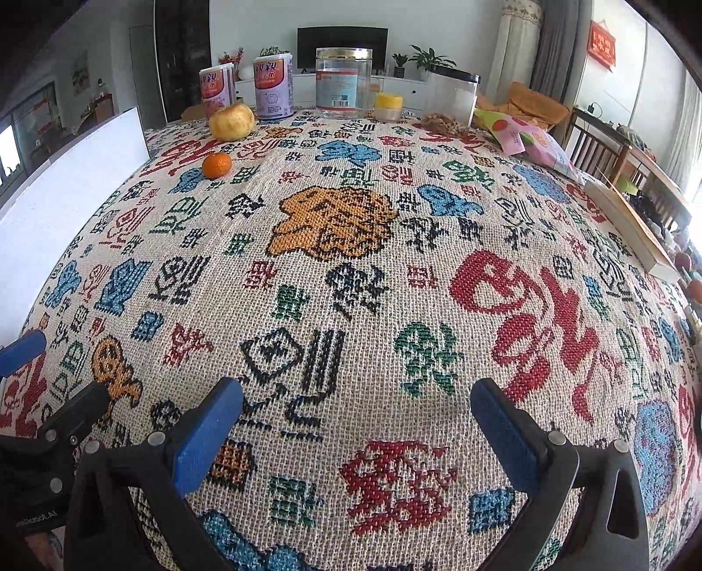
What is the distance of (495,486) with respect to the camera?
0.278ft

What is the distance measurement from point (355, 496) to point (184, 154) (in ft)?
1.35

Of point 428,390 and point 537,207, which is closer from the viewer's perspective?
point 428,390

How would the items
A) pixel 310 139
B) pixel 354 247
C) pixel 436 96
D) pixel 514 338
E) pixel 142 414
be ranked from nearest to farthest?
pixel 142 414 → pixel 514 338 → pixel 354 247 → pixel 310 139 → pixel 436 96

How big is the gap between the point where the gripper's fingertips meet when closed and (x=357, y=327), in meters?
0.02

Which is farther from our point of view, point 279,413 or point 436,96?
point 436,96

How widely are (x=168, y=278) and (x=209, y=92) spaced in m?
0.40

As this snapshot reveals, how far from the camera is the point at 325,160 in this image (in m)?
0.24

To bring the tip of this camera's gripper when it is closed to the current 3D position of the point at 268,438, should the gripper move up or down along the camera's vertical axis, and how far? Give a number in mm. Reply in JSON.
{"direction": "down", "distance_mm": 19}

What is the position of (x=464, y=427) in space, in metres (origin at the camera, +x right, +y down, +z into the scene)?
(0.048, 0.055, 0.103)

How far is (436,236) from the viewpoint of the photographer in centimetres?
17.3

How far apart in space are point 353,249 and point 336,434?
0.355ft

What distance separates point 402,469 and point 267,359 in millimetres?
76

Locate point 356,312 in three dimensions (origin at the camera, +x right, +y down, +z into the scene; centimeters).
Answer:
(0.1, 0.5, 13.7)

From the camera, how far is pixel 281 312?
13.5 cm

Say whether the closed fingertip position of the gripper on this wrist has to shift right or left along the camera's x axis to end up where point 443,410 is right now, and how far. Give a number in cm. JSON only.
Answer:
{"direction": "right", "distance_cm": 3.8}

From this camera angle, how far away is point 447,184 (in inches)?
8.93

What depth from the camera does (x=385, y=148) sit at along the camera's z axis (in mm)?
277

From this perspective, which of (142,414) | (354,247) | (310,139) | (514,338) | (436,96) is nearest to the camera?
(142,414)

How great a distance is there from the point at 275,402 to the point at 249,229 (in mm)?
119

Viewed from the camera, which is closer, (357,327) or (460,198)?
(357,327)

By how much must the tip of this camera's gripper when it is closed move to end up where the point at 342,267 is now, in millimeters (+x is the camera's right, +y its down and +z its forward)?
(-9, -56, 26)

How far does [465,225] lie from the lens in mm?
177

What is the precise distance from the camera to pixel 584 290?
0.16 metres

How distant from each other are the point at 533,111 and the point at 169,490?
2417 millimetres

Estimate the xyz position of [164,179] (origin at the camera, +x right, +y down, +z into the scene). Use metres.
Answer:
(-0.222, -0.142, 0.233)

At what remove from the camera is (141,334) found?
0.389 feet
